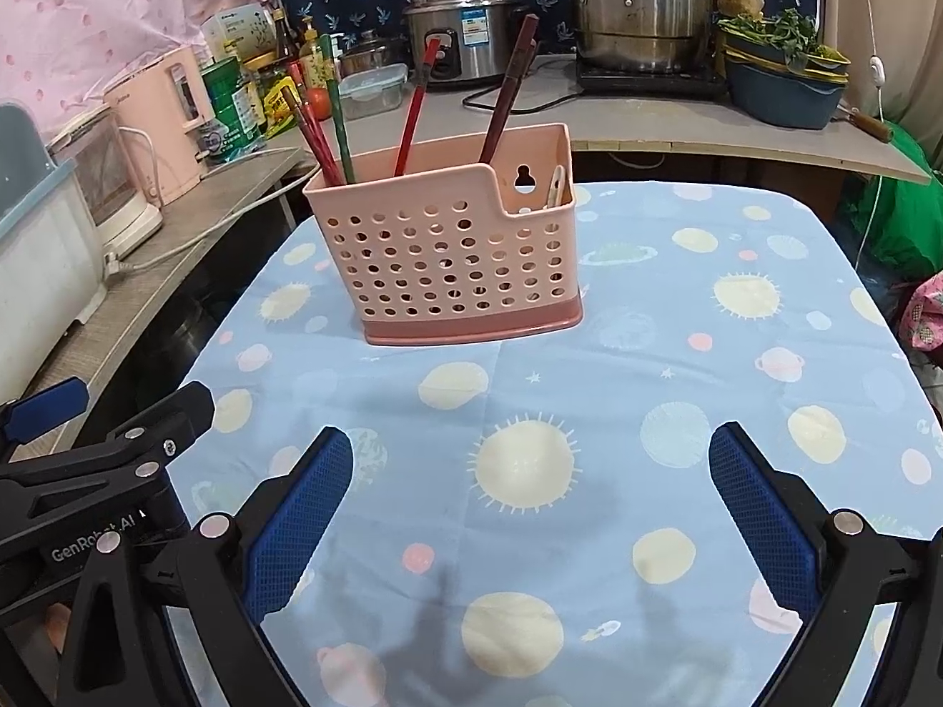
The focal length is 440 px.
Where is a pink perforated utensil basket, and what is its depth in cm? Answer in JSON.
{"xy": [451, 251], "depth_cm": 29.9}
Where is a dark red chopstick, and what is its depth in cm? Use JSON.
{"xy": [522, 55], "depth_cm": 22.1}
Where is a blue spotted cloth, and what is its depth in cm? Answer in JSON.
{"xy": [530, 574], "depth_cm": 21.3}
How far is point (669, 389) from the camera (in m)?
0.293
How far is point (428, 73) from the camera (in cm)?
28.1
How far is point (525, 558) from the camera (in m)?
0.220
